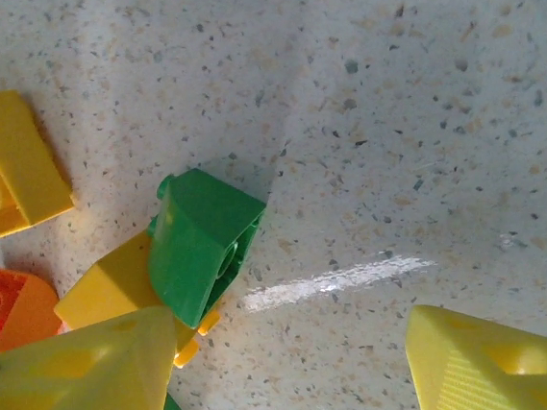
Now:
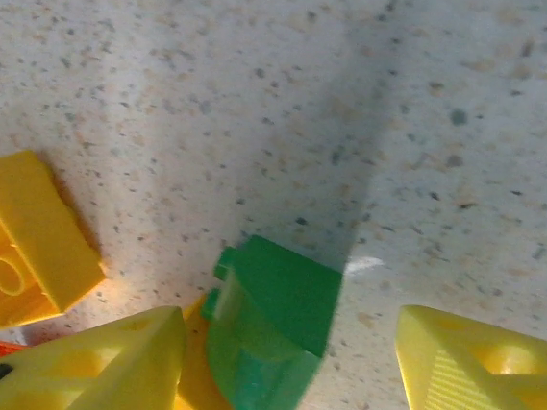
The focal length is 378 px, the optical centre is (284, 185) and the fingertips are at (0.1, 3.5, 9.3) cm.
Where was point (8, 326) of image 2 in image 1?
out of view
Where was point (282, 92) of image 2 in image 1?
[216, 44]
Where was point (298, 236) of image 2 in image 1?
[230, 170]
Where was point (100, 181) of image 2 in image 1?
[73, 121]
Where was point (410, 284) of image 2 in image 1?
[319, 213]
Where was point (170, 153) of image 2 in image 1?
[130, 96]
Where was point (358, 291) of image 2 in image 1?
[278, 219]
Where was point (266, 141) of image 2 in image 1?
[205, 86]
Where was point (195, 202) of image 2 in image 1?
[149, 139]
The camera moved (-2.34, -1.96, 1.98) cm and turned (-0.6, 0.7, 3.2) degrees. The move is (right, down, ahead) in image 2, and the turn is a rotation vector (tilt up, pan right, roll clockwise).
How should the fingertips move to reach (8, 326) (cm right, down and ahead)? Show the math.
Match in image 1: out of view, so can't triangulate
Depth ≈ 11.7 cm
Right of the camera ≈ -8.7 cm
Down from the camera ≈ 4.5 cm
From the fingertips = (right, down, depth) − fingertips = (-8.7, 4.5, 11.7) − (0.1, 3.5, 9.3) = (-8.8, 1.0, 2.4) cm
Between the fingers? no
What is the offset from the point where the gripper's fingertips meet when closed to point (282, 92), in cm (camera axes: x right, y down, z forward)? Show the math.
Match in image 1: (216, 44)
Lens distortion: small
With the camera's turn undone = (216, 44) rotated by (0.6, -0.7, -3.2) degrees = (203, 43)
Disparity in x = 203 − 282 = -79 px
Pixels from centre = 203 − 284 = -81 px
Depth = (focal length × move right − pixels from centre × move ahead) ÷ disparity = (378 × (-2.34) − (-81) × 1.98) ÷ (-79) = (-884.52 − (-160.38)) ÷ (-79) = -724.14 ÷ (-79) = 9.2 cm
Right of the camera = (x − centre x) × depth ÷ focal length = (282 − 284) × 9.2 ÷ 378 = 0.0 cm
Down from the camera = (y − centre y) × depth ÷ focal length = (92 − 185) × 9.2 ÷ 378 = -2.3 cm
From the fingertips = (right, down, depth) − fingertips = (0.0, -2.3, 9.2) − (0.1, 3.5, 9.3) = (-0.1, -5.8, -0.1) cm
Between the fingers? no
